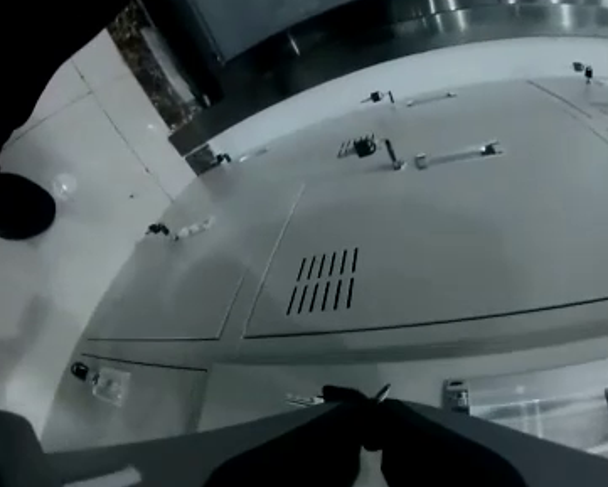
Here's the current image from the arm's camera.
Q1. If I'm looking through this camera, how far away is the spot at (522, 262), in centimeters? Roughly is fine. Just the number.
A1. 15

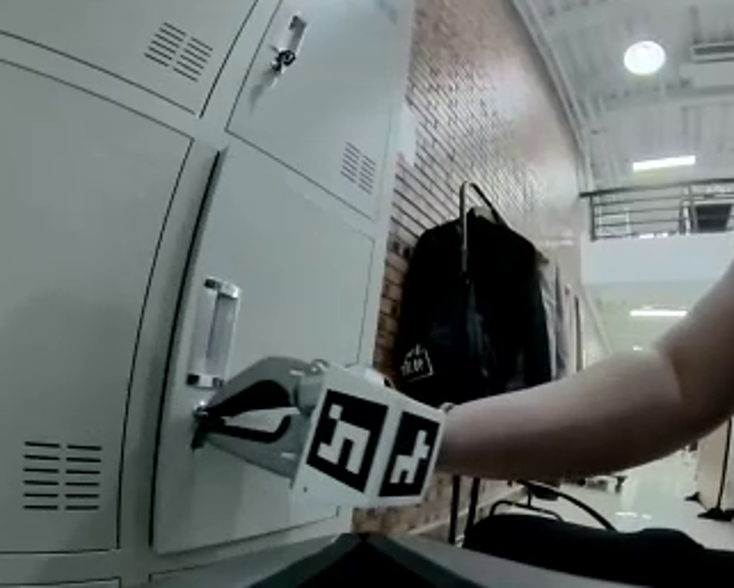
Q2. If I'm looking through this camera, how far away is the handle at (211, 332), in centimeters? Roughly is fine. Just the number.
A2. 35

